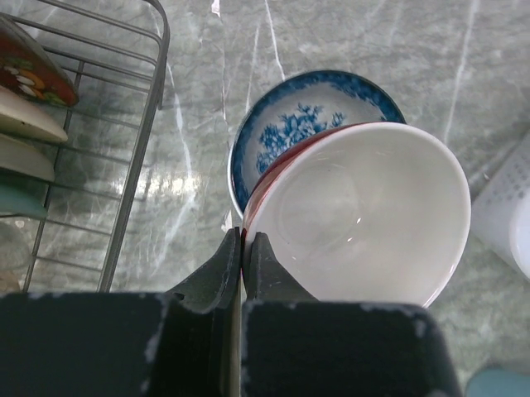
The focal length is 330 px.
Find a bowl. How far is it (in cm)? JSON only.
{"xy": [313, 102], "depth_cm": 22.6}
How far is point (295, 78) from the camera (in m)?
0.187
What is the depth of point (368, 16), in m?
0.302
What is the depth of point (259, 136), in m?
0.227
